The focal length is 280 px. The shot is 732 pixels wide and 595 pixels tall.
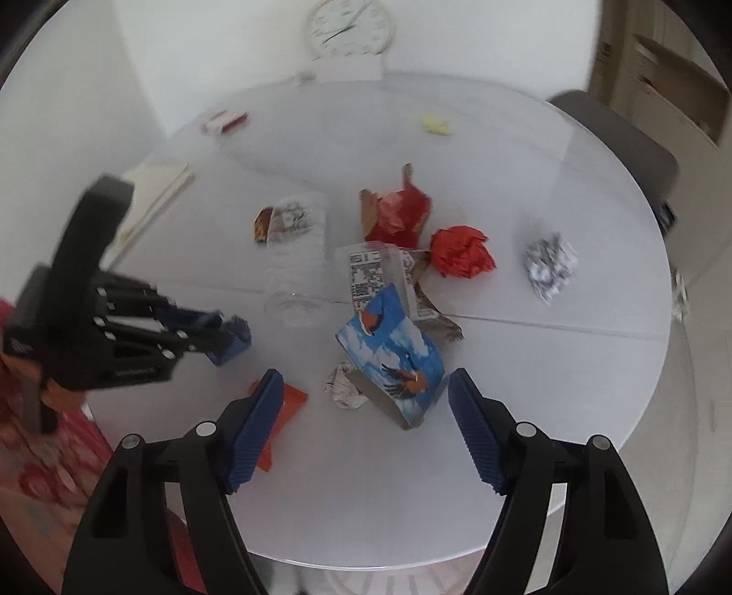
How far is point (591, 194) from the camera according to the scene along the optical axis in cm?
32.2

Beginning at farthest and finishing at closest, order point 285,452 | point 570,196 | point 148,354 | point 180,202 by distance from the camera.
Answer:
point 180,202 > point 570,196 > point 285,452 > point 148,354

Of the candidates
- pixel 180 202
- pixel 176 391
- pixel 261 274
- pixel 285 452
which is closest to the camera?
pixel 285 452

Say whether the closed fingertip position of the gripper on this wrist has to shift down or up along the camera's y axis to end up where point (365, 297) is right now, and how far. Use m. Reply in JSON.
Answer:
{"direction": "up", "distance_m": 0.040}

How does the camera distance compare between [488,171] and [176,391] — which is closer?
[176,391]

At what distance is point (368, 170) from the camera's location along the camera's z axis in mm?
365

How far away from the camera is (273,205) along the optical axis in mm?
346

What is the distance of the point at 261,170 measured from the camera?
399 millimetres

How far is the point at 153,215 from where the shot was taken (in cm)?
37.6

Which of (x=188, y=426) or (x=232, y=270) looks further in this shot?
(x=232, y=270)

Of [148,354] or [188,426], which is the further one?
[188,426]

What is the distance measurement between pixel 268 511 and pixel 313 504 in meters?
0.04

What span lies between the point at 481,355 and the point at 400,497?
134mm

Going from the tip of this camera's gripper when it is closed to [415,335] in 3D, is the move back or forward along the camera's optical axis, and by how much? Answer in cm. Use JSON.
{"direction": "forward", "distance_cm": 4.7}

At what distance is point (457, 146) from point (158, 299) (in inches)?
17.70

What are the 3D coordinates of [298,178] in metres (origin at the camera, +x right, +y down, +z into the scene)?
(-0.095, -0.178, 0.372)

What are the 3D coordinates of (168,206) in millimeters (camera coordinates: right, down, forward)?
(-350, -169, 392)

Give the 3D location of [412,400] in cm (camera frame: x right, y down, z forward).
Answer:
(3.0, 6.2, 16.9)

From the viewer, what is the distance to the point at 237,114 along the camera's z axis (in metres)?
0.54

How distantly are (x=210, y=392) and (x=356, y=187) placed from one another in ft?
0.97

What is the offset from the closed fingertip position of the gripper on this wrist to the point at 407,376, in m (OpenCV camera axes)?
(0.025, 0.010, 0.040)

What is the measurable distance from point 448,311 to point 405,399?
109 mm

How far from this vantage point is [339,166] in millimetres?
377

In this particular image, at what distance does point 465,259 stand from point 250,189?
1.053 feet

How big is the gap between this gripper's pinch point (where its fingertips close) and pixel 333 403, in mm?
102

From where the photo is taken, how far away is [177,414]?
0.710 ft

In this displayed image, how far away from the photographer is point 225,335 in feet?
0.66
